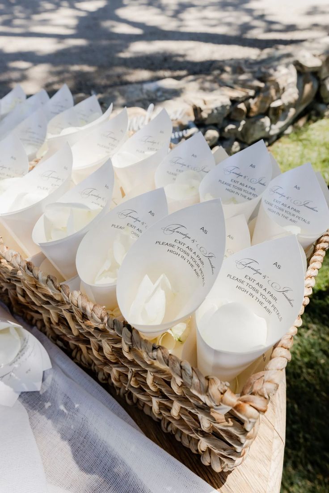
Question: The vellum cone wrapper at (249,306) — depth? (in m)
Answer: About 0.451 meters.

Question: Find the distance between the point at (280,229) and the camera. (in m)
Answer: Close to 0.525 meters.

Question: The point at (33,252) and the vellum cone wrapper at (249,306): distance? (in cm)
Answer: Close to 25.9 centimeters.

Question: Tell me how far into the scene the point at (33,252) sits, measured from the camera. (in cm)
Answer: The point at (33,252) sits about 58.0 centimeters away.

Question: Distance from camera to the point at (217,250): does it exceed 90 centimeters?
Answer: no

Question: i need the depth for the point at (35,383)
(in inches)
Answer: About 21.6 inches from the camera.

